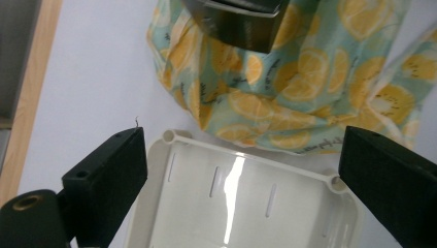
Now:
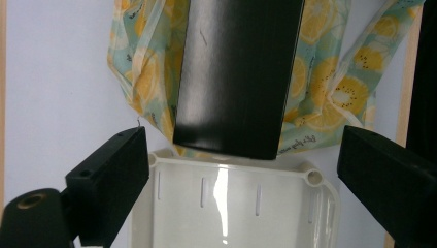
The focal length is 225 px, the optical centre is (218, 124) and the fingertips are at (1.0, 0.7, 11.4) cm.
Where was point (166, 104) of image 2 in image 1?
[197, 75]
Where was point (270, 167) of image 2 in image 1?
[291, 164]
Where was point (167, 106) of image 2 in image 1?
[198, 77]
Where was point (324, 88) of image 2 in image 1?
[364, 88]
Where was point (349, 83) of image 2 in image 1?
[393, 91]
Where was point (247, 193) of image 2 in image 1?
[261, 190]
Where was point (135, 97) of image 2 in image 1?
[166, 72]
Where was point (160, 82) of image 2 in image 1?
[195, 52]
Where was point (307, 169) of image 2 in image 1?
[332, 174]
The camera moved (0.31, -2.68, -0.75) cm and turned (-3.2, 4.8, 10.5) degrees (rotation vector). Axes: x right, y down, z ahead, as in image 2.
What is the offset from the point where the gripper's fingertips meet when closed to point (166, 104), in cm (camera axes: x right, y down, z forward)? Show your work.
In image 1: (197, 75)
Lens distortion: small
With the camera's turn undone = (197, 75) rotated by (3.2, -4.8, -10.5) degrees = (167, 68)
Parallax in y = 68 - 104 = -36 px
Pixels from centre = 68 - 124 = -56 px
Depth = (focal length * move down - pixels from centre * move ahead) / parallax = (225 * (-2.68) - (-56) * (-0.75)) / (-36) = (-603 - 42) / (-36) = -645 / (-36) = 17.9 cm
Right of the camera = (x - centre x) * depth / focal length = (166 - 218) * 17.9 / 225 = -4.1 cm
Down from the camera = (y - centre y) * depth / focal length = (104 - 124) * 17.9 / 225 = -1.6 cm
Offset = (right, down, depth) - fingertips = (-4.1, -1.6, 17.9) - (1.0, 0.7, 11.4) = (-5.1, -2.3, 6.5) cm
Between the fingers? no
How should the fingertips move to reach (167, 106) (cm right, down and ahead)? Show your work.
In image 1: (198, 77)
Lens distortion: small
With the camera's turn undone = (198, 77) rotated by (3.2, -4.8, -10.5) degrees = (169, 69)
Parallax in y = 69 - 106 = -37 px
Pixels from centre = 69 - 124 = -55 px
Depth = (focal length * move down - pixels from centre * move ahead) / parallax = (225 * (-2.68) - (-55) * (-0.75)) / (-37) = (-603 - 41.25) / (-37) = -644.25 / (-37) = 17.4 cm
Right of the camera = (x - centre x) * depth / focal length = (167 - 218) * 17.4 / 225 = -3.9 cm
Down from the camera = (y - centre y) * depth / focal length = (106 - 124) * 17.4 / 225 = -1.4 cm
Offset = (right, down, depth) - fingertips = (-3.9, -1.4, 17.4) - (1.0, 0.7, 11.4) = (-4.9, -2.1, 6.0) cm
Between the fingers? no
